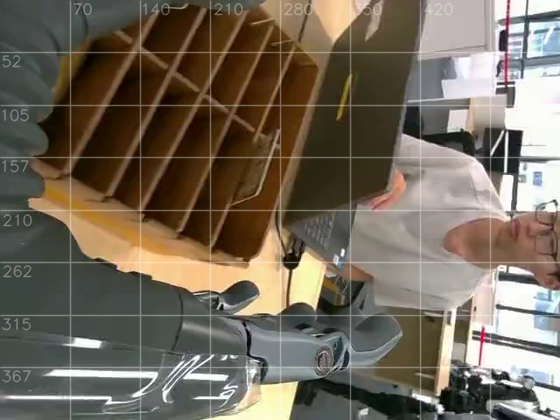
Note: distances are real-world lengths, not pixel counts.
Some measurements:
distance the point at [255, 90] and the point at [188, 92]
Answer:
Estimated: 7.1 cm.
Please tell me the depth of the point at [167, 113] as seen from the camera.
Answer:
Somewhere near 28.2 cm.
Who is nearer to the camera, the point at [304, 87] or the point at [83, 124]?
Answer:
The point at [83, 124] is closer to the camera.
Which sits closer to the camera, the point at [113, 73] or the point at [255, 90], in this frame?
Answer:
the point at [113, 73]
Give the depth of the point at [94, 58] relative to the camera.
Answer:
About 25.3 cm.
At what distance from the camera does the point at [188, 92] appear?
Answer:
The camera is 28.4 cm from the point at [188, 92].
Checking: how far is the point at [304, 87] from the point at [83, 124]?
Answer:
~19.4 cm
